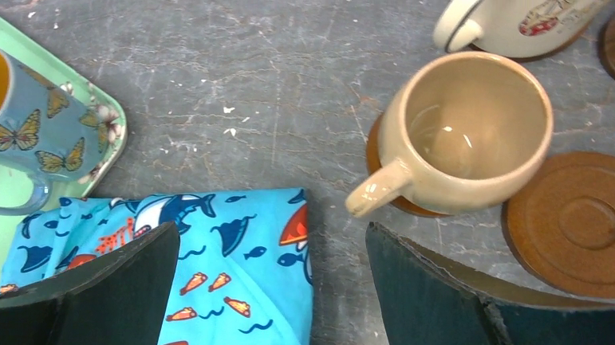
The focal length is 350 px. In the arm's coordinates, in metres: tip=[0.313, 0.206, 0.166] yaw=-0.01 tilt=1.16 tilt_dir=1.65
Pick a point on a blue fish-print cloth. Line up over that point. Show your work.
Blue fish-print cloth: at (238, 318)
Spot straight below the gripper: (303, 251)
Error right in the image ≈ -0.049 m
Error up in the image ≈ -0.048 m
Image right, in the arm's axes = (cos(yaw), sin(yaw)) = (cos(-0.01), sin(-0.01)) = (1.000, -0.010)
Image up, in the arm's axes = (-sin(yaw), cos(yaw)) = (0.010, 1.000)
Move = error right * image right + error up * image up = -0.049 * (1.000, -0.010) + (-0.048) * (0.010, 1.000) = (-0.049, -0.048) m
New position = tip + move = (0.313, 0.206) + (-0.049, -0.048) = (0.264, 0.158) m
Distance to move = sqrt((-0.049)^2 + (-0.048)^2) = 0.069 m
Lined up before the move (within 0.02 m)? 0.069 >= 0.02, so no
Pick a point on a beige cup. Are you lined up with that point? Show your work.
Beige cup: at (467, 124)
Spot straight below the gripper: (303, 251)
Error right in the image ≈ 0.130 m
Error up in the image ≈ 0.097 m
Image right, in the arm's axes = (cos(yaw), sin(yaw)) = (cos(-0.01), sin(-0.01)) = (1.000, -0.010)
Image up, in the arm's axes = (-sin(yaw), cos(yaw)) = (0.010, 1.000)
Move = error right * image right + error up * image up = 0.130 * (1.000, -0.010) + 0.097 * (0.010, 1.000) = (0.131, 0.096) m
New position = tip + move = (0.313, 0.206) + (0.131, 0.096) = (0.444, 0.302) m
Distance to move = sqrt(0.131^2 + 0.096^2) = 0.162 m
Lined up (within 0.02 m)? 0.162 >= 0.02, so no
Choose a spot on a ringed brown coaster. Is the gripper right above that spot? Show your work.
Ringed brown coaster: at (559, 213)
Spot straight below the gripper: (303, 251)
Error right in the image ≈ 0.193 m
Error up in the image ≈ 0.028 m
Image right, in the arm's axes = (cos(yaw), sin(yaw)) = (cos(-0.01), sin(-0.01)) = (1.000, -0.010)
Image up, in the arm's axes = (-sin(yaw), cos(yaw)) = (0.010, 1.000)
Move = error right * image right + error up * image up = 0.193 * (1.000, -0.010) + 0.028 * (0.010, 1.000) = (0.193, 0.026) m
New position = tip + move = (0.313, 0.206) + (0.193, 0.026) = (0.506, 0.232) m
Distance to move = sqrt(0.193^2 + 0.026^2) = 0.195 m
Lined up (within 0.02 m)? 0.195 >= 0.02, so no
